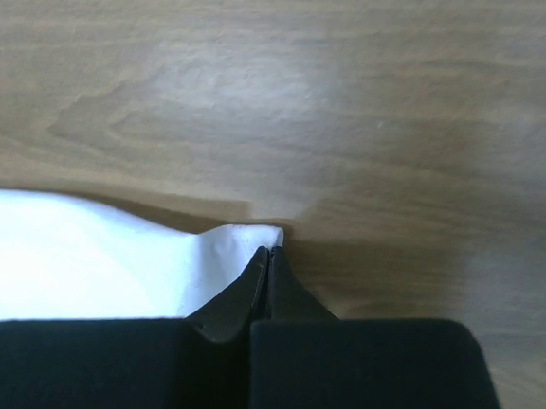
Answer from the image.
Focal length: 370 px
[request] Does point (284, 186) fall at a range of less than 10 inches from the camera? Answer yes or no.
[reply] yes
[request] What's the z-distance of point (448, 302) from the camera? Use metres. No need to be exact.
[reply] It's 0.13 metres away.
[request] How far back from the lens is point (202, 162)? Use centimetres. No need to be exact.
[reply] About 16 centimetres.
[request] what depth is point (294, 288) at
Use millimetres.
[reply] The depth is 100 millimetres.
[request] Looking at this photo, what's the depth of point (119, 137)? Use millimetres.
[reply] Its depth is about 170 millimetres.
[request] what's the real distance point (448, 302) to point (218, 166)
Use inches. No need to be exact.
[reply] They're about 4 inches apart.
